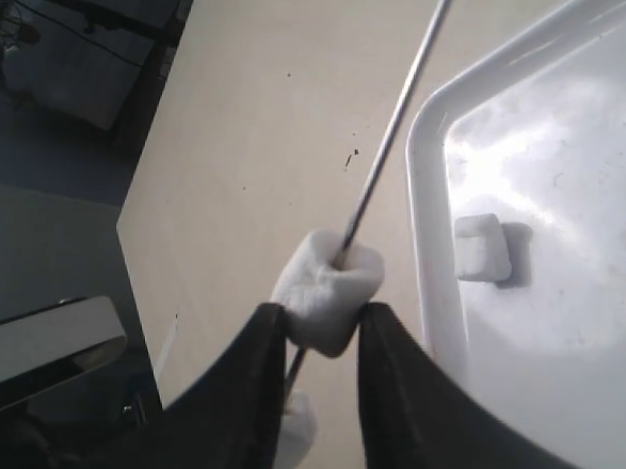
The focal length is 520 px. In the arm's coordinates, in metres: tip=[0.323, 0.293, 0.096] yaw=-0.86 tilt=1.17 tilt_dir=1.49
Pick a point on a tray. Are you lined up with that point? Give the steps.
Tray: pixel (427, 180)
Where the gripper would land if lowered straight down: (592, 362)
Error right in the picture ≈ -0.067 m
Error up in the picture ≈ 0.086 m
Picture right, in the arm's axes = (cos(yaw), sin(yaw)) = (cos(-0.86), sin(-0.86)) = (0.652, -0.758)
Picture up, in the arm's axes = (-sin(yaw), cos(yaw)) = (0.758, 0.652)
Move = error right * picture right + error up * picture up = -0.067 * (0.652, -0.758) + 0.086 * (0.758, 0.652) = (0.022, 0.107) m
Target = tip + move = (0.323, 0.293) + (0.022, 0.107) = (0.345, 0.400) m
Distance to move = sqrt(0.022^2 + 0.107^2) = 0.109 m
Lined up (within 0.02 m)? 0.109 >= 0.02, so no
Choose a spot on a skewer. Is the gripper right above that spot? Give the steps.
Skewer: pixel (408, 95)
Where the gripper would land if lowered straight down: (592, 362)
Error right in the picture ≈ -0.078 m
Error up in the picture ≈ 0.141 m
Picture right, in the arm's axes = (cos(yaw), sin(yaw)) = (cos(-0.86), sin(-0.86)) = (0.652, -0.758)
Picture up, in the arm's axes = (-sin(yaw), cos(yaw)) = (0.758, 0.652)
Move = error right * picture right + error up * picture up = -0.078 * (0.652, -0.758) + 0.141 * (0.758, 0.652) = (0.056, 0.151) m
Target = tip + move = (0.323, 0.293) + (0.056, 0.151) = (0.379, 0.444) m
Distance to move = sqrt(0.056^2 + 0.151^2) = 0.161 m
Lined up (within 0.02 m)? 0.161 >= 0.02, so no
